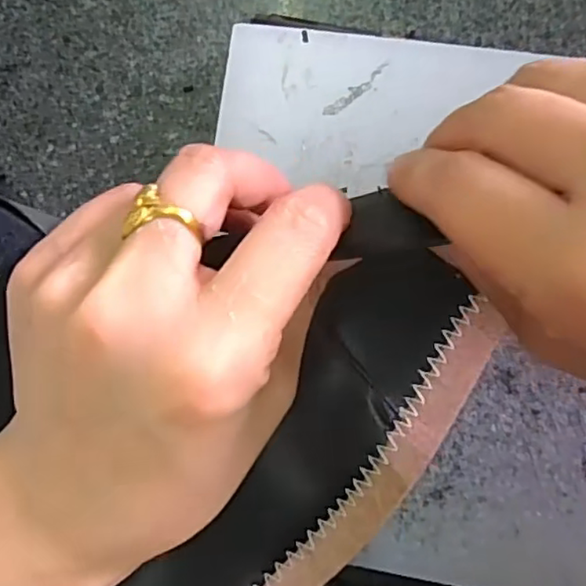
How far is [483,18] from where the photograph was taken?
10.07 inches

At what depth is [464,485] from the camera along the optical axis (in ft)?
0.789

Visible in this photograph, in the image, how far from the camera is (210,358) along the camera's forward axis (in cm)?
12.8

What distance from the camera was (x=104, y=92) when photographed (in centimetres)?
26.5

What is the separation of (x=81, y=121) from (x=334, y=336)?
146 millimetres

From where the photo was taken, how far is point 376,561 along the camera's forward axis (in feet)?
0.800

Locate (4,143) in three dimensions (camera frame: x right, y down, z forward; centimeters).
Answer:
(-13.0, -6.8, 26.9)

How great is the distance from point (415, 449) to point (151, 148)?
6.30 inches

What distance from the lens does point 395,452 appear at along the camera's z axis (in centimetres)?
22.3

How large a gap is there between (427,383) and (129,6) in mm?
201

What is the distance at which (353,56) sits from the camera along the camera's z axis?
0.233 metres

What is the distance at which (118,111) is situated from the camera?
265mm

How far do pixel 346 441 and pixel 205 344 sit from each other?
119 millimetres

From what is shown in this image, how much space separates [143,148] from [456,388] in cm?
16.0

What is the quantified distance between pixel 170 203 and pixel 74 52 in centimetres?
16.5

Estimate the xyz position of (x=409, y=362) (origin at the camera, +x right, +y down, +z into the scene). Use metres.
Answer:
(0.041, 0.023, 0.234)

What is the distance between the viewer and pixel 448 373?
233 millimetres

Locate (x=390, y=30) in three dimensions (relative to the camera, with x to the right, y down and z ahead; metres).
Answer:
(0.041, -0.111, 0.257)
